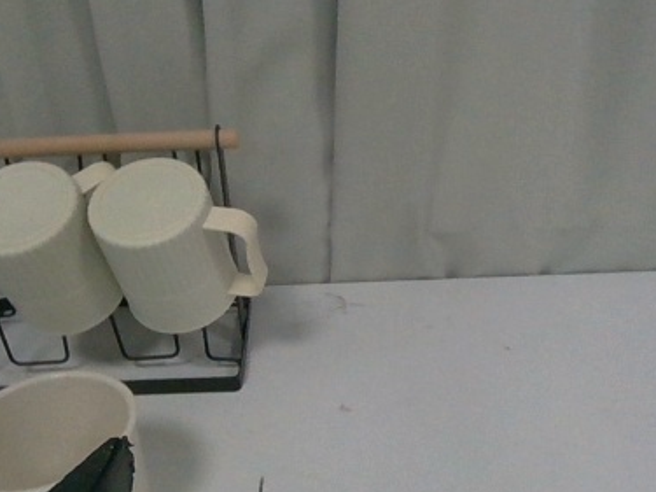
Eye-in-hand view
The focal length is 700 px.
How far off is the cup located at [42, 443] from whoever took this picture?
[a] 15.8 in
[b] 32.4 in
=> [a]
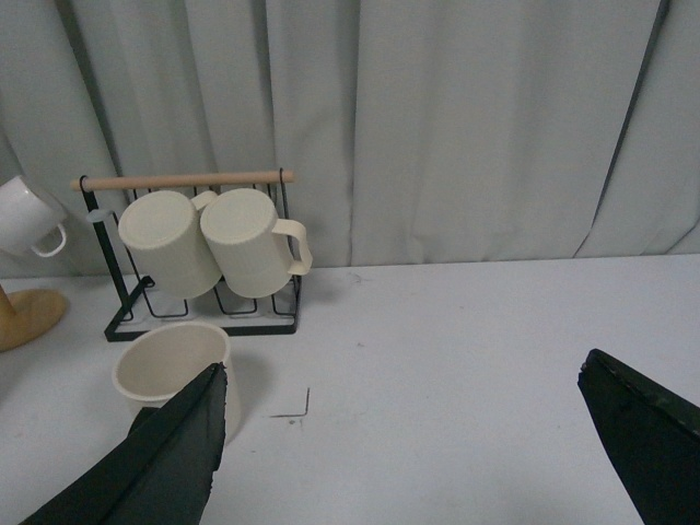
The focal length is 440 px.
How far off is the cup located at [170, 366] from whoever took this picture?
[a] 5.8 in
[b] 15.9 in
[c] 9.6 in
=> [b]
